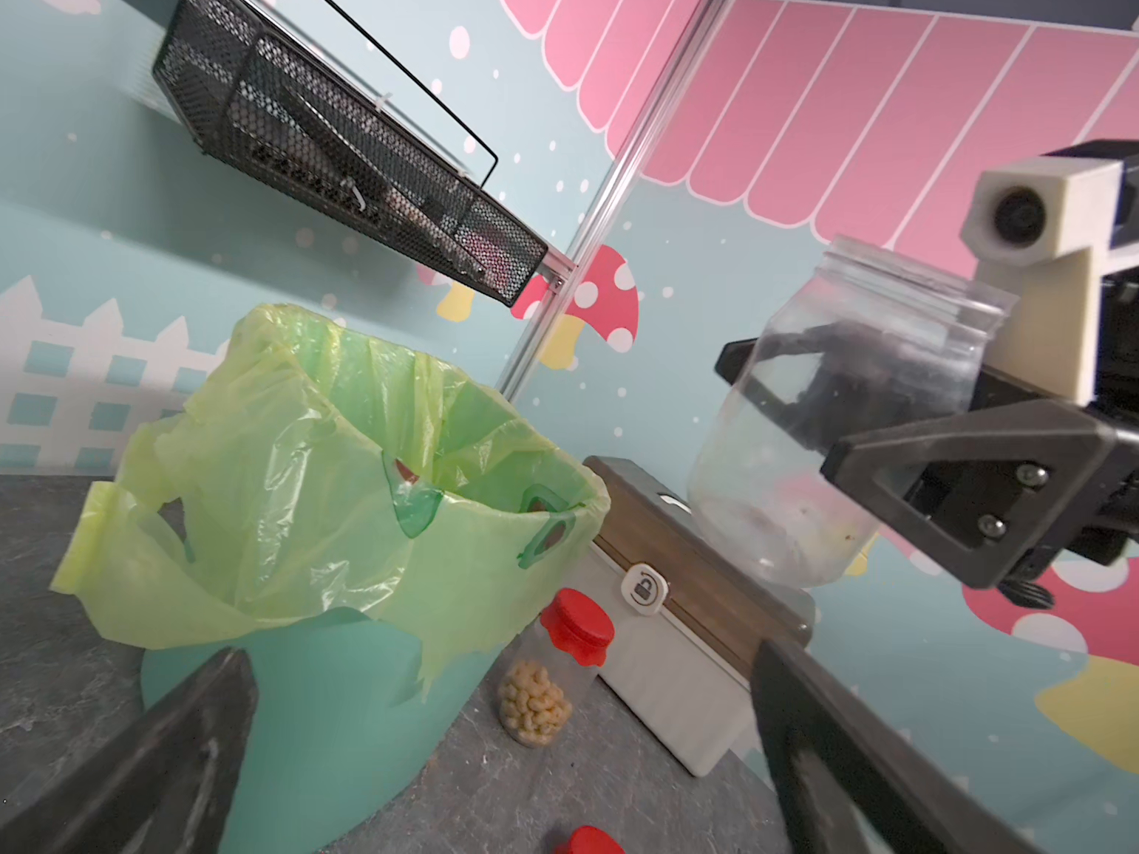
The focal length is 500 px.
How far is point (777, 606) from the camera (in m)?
0.56
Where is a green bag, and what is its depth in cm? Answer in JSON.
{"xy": [369, 489], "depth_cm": 20.3}
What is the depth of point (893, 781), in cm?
6.1
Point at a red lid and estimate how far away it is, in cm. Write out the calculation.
Position in the image: (576, 624)
Opposite edges: (563, 651), (597, 605)
Apparent size = sqrt((597 - 563)^2 + (651 - 605)^2) = 57 px
Actual size ≈ 5.7 cm
Distance = focal length * actual size / apparent size = 500 * 5.7 / 57 = 50.0 cm
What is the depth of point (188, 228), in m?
0.48
